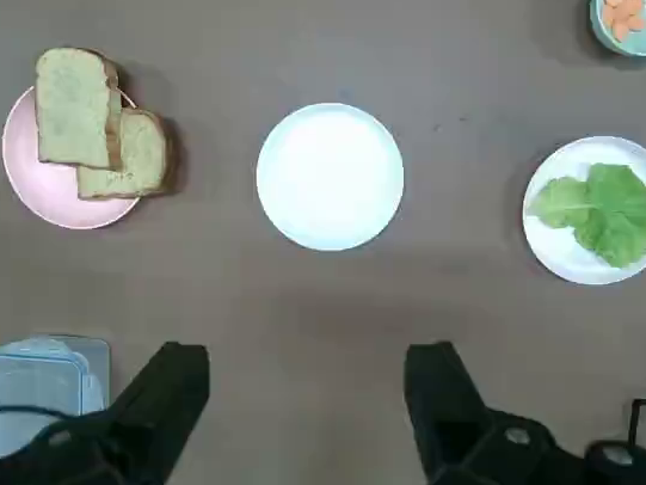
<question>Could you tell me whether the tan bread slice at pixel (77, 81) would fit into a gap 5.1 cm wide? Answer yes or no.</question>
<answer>No.</answer>
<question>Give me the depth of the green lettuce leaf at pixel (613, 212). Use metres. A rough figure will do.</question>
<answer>0.57</answer>
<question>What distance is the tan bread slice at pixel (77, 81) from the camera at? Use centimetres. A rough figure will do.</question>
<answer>55</answer>
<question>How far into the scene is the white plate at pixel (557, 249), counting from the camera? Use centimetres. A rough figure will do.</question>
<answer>59</answer>
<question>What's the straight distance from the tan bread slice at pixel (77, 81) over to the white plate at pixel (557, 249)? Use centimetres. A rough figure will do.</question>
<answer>63</answer>
